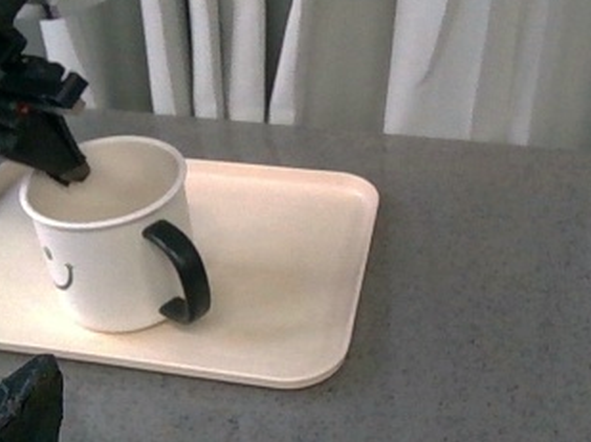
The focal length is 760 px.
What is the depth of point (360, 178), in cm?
59.3
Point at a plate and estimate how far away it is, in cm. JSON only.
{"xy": [280, 318], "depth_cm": 47.2}
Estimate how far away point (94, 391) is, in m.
0.423
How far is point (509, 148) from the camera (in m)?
0.668
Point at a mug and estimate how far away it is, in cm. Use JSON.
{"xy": [109, 249], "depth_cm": 41.9}
